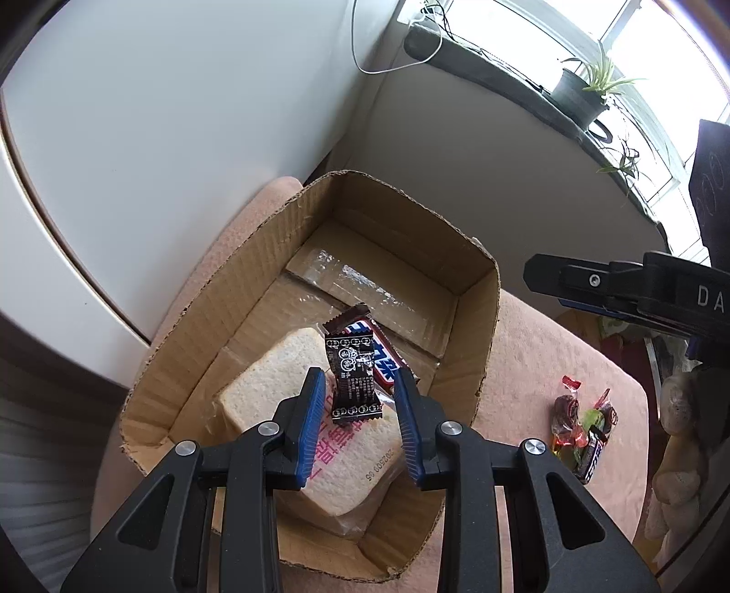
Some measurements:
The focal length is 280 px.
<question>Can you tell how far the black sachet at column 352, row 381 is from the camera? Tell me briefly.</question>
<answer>I'd say 148 mm.</answer>
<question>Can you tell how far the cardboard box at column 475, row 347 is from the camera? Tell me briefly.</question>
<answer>I'd say 196 mm.</answer>
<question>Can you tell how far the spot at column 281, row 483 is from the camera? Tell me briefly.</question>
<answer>I'd say 65 mm.</answer>
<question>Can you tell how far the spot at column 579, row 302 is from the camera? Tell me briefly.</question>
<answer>I'd say 94 mm.</answer>
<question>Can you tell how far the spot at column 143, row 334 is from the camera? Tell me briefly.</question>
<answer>I'd say 164 mm.</answer>
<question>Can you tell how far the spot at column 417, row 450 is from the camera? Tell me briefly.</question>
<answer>I'd say 72 mm.</answer>
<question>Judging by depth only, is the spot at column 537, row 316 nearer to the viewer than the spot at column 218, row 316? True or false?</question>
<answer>false</answer>
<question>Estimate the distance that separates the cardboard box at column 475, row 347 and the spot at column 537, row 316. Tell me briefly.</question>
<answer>Straight line: 180 mm.</answer>
